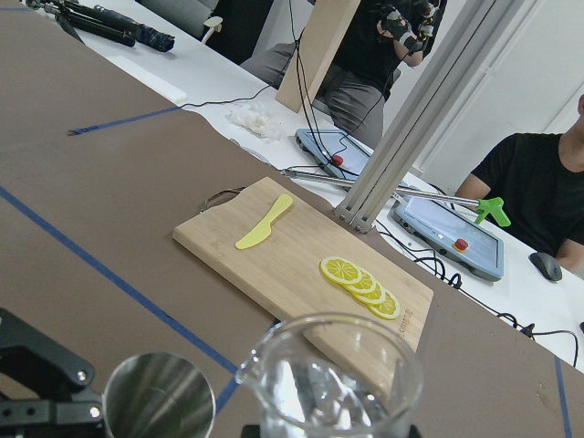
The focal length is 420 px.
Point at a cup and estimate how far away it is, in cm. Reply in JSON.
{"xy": [157, 396], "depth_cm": 20.7}
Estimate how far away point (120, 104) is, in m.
0.731
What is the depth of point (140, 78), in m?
1.058
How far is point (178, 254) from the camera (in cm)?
51.5
